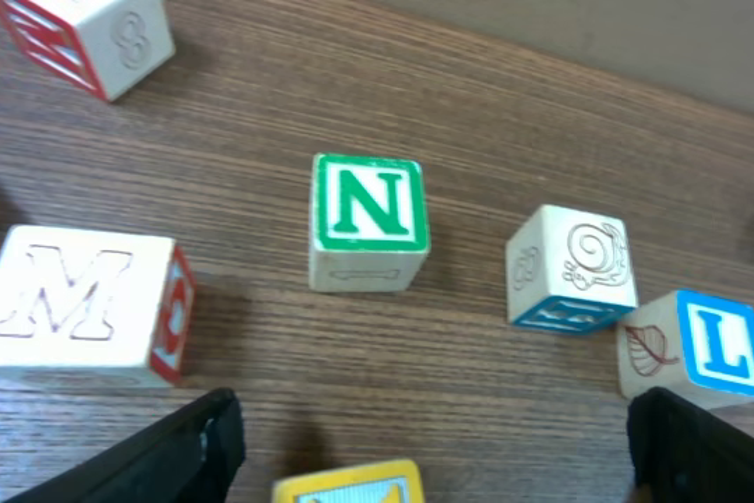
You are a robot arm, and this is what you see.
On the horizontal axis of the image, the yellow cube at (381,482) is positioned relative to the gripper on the left.
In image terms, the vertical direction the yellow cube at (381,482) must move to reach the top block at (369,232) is up.
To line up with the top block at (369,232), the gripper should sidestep left.
